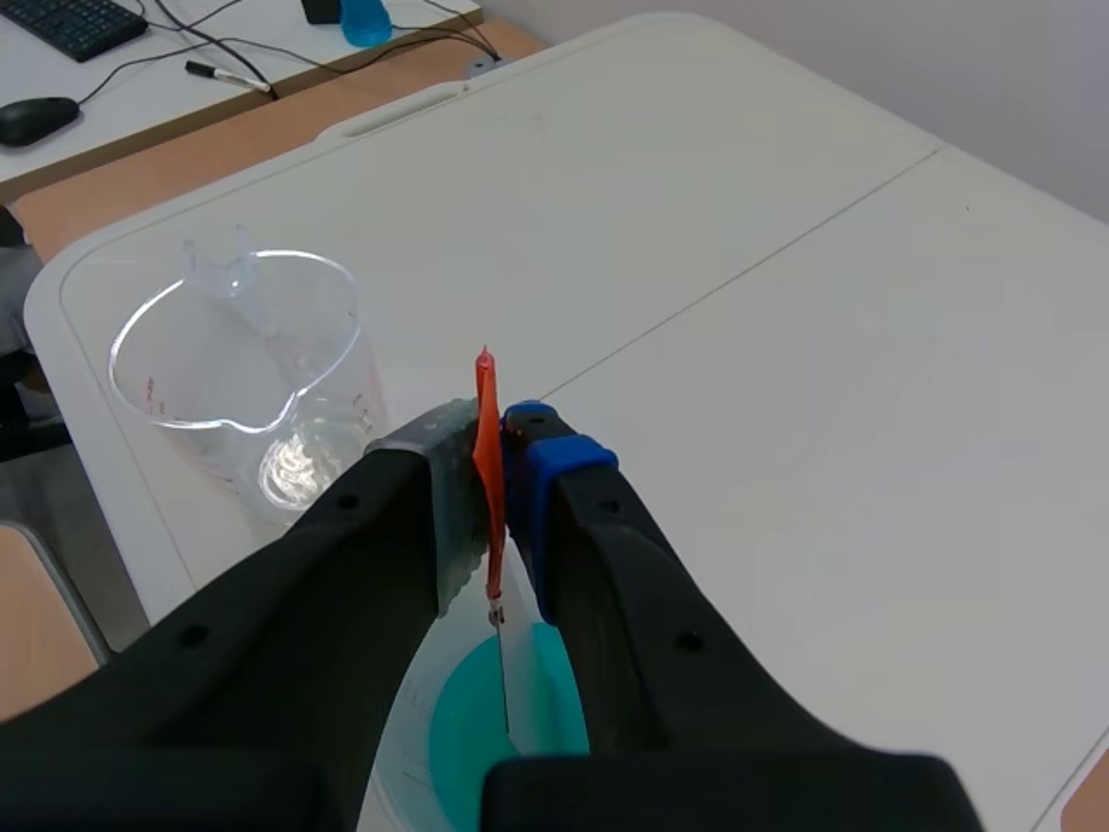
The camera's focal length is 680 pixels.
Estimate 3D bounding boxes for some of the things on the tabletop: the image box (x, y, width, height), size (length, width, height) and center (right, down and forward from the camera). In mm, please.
- clear plastic measuring cup: [107, 234, 279, 289]; [96, 92, 94]; [-117, -8, 290] mm

